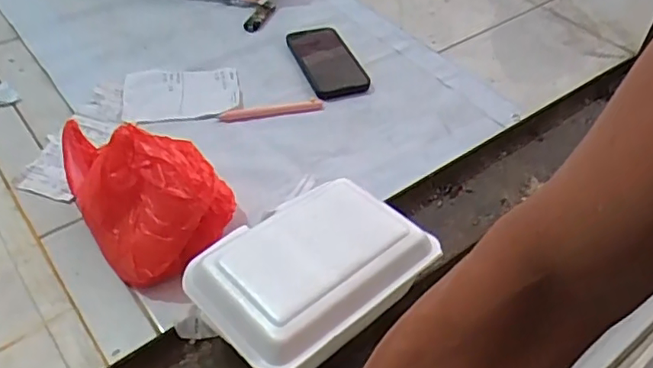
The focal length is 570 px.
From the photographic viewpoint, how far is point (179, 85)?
29.63 inches

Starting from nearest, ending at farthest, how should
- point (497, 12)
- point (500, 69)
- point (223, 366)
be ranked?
point (223, 366)
point (500, 69)
point (497, 12)

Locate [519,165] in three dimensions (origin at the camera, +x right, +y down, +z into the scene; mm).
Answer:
(223, -22, 659)

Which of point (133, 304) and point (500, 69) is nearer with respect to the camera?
point (133, 304)

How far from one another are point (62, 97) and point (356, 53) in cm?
42.2

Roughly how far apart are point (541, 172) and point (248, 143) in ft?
1.124

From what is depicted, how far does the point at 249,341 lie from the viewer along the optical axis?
39.5 centimetres

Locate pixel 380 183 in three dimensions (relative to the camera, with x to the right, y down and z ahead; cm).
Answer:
(6.1, 0.0, 65.1)

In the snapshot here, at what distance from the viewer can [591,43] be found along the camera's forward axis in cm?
88.6

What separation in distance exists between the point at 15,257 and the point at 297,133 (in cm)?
34.1

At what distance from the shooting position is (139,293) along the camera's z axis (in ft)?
1.815

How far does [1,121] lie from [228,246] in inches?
17.68

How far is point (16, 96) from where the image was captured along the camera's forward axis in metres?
0.746

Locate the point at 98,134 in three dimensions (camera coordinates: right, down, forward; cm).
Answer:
(-28.2, -6.1, 70.7)

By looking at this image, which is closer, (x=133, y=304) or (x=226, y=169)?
(x=133, y=304)

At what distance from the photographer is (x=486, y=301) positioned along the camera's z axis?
280 millimetres

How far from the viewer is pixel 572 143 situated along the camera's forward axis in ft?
2.280

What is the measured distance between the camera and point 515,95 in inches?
31.81

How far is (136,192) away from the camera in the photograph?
0.547 m

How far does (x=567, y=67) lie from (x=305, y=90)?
0.391m

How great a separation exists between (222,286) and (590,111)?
53.1 centimetres

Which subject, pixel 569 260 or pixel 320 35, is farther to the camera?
pixel 320 35

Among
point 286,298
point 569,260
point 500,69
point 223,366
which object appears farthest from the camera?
point 500,69
